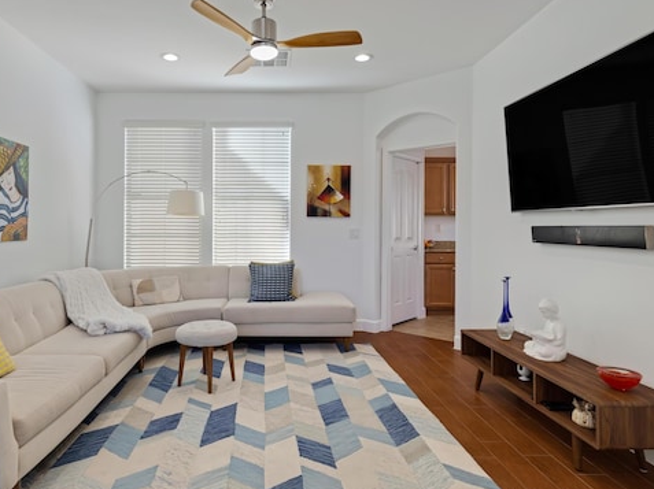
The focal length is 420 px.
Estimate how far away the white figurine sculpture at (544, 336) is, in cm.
261.9
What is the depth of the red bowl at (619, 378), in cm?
213.3
